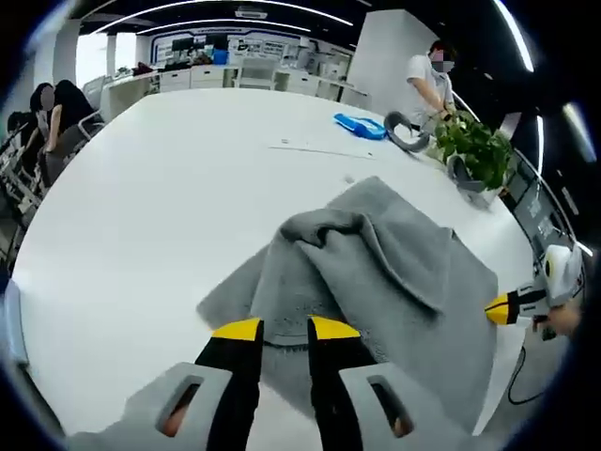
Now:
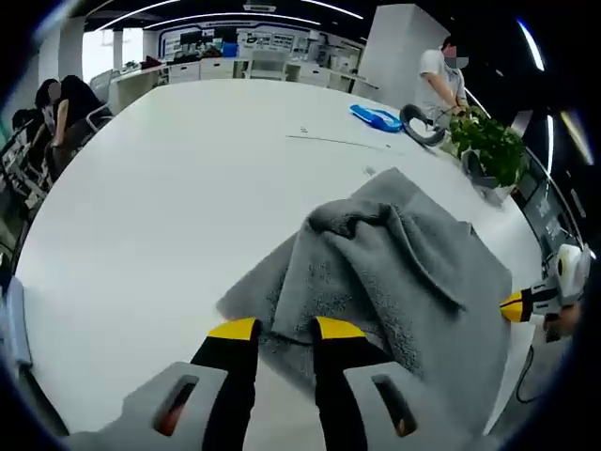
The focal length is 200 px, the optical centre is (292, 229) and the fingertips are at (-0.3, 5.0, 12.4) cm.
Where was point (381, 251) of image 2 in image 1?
[353, 259]
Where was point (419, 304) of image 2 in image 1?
[393, 311]
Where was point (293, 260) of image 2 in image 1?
[266, 268]
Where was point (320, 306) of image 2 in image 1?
[291, 312]
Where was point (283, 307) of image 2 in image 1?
[256, 312]
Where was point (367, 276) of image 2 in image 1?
[337, 284]
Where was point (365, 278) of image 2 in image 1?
[334, 285]
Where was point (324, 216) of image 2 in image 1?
[295, 226]
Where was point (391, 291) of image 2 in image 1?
[362, 298]
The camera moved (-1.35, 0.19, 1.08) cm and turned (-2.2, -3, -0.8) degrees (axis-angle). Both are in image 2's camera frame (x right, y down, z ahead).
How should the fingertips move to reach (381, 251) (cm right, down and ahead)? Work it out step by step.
Same point in image 1: (353, 259)
Lens distortion: too large to triangulate
Depth by eye ≈ 15.7 cm
Right of the camera ≈ 7.6 cm
Down from the camera ≈ 1.9 cm
From the fingertips = (right, down, depth) - fingertips = (7.6, 1.9, 15.7) - (-0.3, 5.0, 12.4) = (7.9, -3.1, 3.3) cm
If I closed now, would that point be between the fingertips? no
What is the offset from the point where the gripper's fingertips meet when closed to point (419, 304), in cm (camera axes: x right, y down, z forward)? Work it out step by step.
Same point in image 1: (393, 311)
Lens distortion: too large to triangulate
Depth by eye ≈ 14.3 cm
Right of the camera ≈ 11.4 cm
Down from the camera ≈ 6.8 cm
From the fingertips = (right, down, depth) - fingertips = (11.4, 6.8, 14.3) - (-0.3, 5.0, 12.4) = (11.7, 1.8, 1.9) cm
If I closed now, would that point be between the fingertips? no
